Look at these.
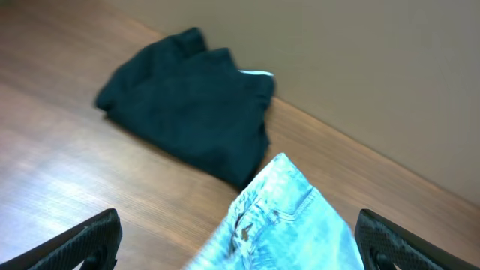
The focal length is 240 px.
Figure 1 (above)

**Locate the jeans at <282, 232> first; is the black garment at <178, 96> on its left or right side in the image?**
left

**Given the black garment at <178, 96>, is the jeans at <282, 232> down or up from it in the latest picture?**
down

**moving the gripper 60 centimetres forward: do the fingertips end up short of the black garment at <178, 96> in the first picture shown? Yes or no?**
No.

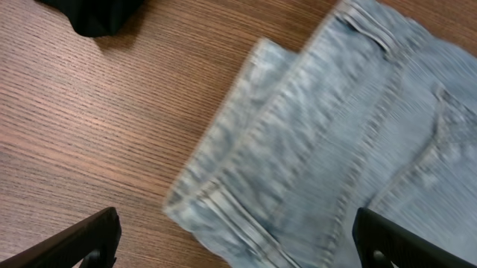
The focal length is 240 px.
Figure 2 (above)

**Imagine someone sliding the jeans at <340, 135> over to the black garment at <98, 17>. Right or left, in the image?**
left

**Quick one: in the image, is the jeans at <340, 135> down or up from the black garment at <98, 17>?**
down

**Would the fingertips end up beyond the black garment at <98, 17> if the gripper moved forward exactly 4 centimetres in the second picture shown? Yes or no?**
No.

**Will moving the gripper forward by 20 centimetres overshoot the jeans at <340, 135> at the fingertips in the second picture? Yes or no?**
Yes.

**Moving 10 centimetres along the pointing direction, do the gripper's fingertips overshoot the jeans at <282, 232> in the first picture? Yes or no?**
No.

